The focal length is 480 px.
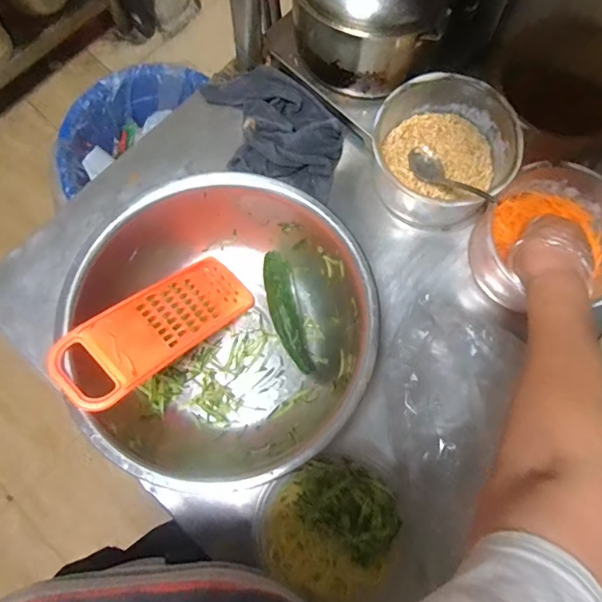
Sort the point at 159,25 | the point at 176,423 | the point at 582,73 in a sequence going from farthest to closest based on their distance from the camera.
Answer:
the point at 159,25 > the point at 582,73 > the point at 176,423

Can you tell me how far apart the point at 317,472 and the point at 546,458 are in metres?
0.246

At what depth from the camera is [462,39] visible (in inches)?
25.62

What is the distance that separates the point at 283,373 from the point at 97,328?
0.225 m

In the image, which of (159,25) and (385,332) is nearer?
(385,332)

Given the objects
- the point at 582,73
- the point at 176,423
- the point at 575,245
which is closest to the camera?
the point at 575,245

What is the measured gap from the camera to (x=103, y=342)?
0.504 m

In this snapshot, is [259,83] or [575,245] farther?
[259,83]

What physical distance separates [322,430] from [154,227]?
1.005ft

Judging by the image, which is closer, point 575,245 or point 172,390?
point 575,245

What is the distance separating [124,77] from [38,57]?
2.215 feet

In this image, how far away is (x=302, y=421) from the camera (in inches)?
22.35

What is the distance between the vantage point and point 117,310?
52.5 centimetres

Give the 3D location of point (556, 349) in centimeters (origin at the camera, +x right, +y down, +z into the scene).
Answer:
(21.7, 4.1, 40.6)

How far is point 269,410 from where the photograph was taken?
0.588 m

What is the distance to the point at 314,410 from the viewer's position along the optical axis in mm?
567

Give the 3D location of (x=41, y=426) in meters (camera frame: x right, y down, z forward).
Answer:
(-0.808, 0.391, 1.488)

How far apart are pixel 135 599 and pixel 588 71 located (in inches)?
30.93

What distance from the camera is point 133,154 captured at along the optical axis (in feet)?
2.282

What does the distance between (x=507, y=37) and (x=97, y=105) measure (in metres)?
0.909

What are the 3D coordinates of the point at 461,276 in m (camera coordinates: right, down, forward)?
(0.215, -0.033, 0.644)

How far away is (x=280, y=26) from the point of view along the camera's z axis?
734mm

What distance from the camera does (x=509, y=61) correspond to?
2.284 ft
